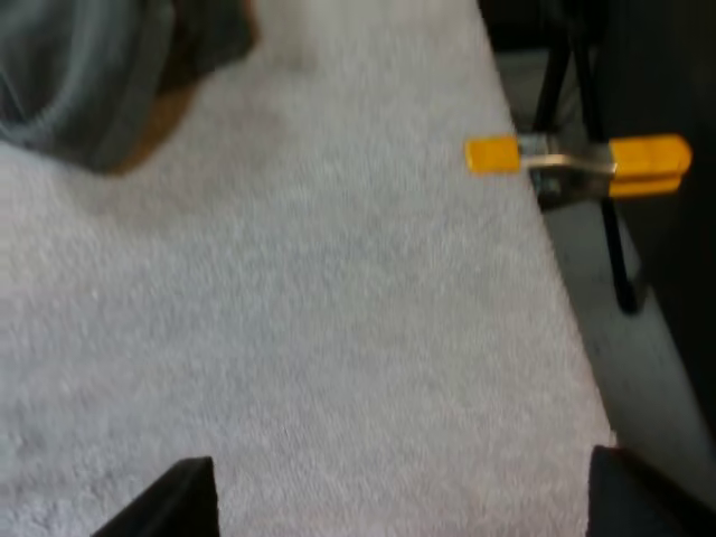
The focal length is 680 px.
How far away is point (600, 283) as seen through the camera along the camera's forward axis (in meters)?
0.961

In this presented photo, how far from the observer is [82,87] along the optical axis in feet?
1.437

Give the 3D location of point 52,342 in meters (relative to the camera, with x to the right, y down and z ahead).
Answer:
(-0.181, 0.037, 0.397)

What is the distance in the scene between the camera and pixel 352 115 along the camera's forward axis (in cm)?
45.8

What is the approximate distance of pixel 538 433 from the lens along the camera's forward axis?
1.170ft

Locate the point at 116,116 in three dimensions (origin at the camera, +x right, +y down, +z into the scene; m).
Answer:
(-0.162, -0.106, 0.447)

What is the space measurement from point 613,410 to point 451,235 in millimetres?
579

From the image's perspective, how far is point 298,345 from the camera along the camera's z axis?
1.277ft

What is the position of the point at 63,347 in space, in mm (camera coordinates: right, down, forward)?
(-174, 39, 395)

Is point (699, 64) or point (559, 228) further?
point (559, 228)

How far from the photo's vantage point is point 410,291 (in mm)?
400

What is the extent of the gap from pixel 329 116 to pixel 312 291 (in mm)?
129

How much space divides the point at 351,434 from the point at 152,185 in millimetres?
208

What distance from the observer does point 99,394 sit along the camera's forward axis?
15.08 inches

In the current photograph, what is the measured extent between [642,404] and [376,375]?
2.048 ft

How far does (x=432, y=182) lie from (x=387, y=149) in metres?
0.039

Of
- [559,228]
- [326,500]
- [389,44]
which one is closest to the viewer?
[326,500]

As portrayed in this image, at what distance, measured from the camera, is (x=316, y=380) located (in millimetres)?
381

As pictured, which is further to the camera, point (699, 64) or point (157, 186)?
point (699, 64)

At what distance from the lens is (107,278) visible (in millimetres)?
413

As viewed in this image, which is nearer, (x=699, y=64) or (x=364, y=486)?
(x=364, y=486)

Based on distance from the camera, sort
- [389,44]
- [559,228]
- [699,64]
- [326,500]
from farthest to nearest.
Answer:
1. [559,228]
2. [699,64]
3. [389,44]
4. [326,500]

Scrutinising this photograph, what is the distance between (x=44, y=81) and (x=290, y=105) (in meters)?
0.155
